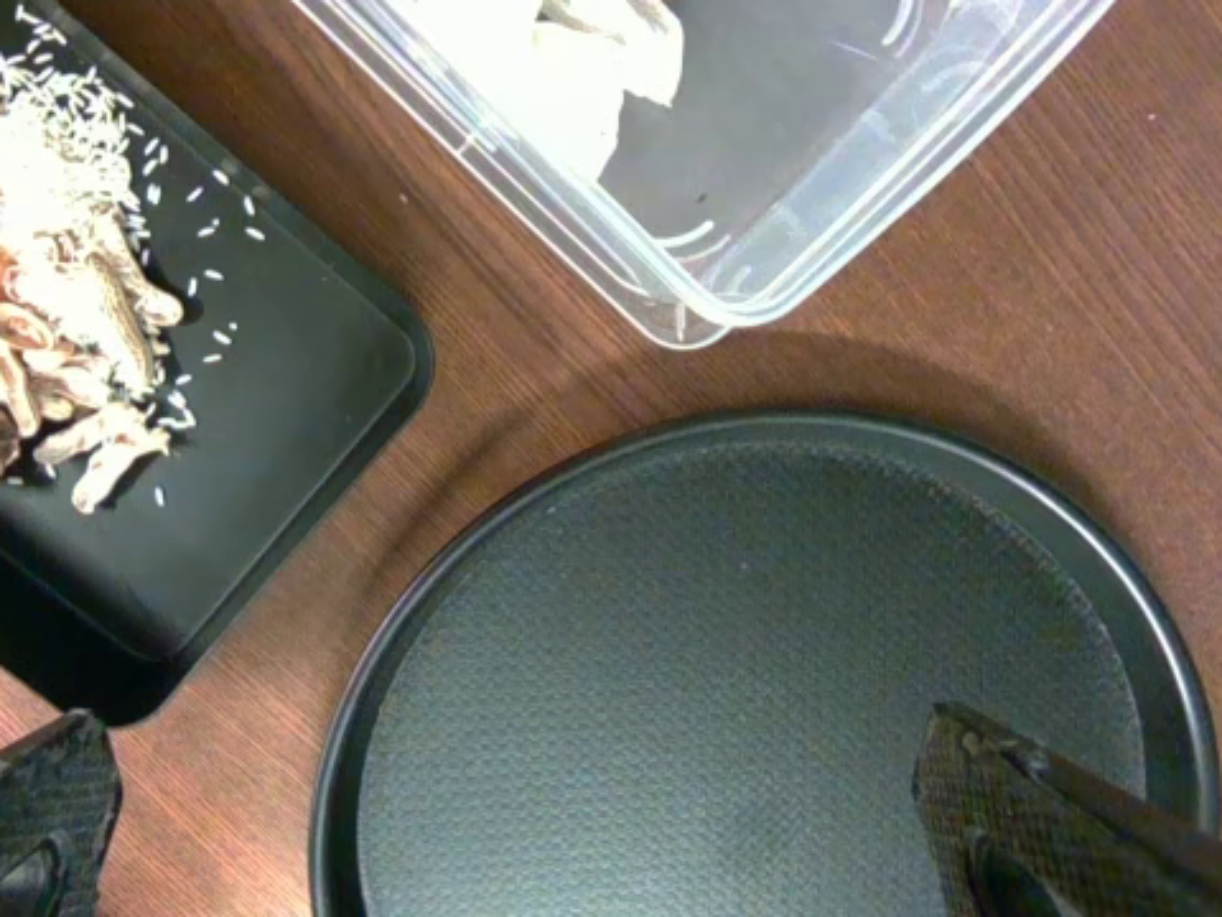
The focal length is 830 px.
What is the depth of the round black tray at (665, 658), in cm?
32.6
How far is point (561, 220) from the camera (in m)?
0.31
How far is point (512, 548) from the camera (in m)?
0.32
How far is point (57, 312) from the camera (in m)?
0.30
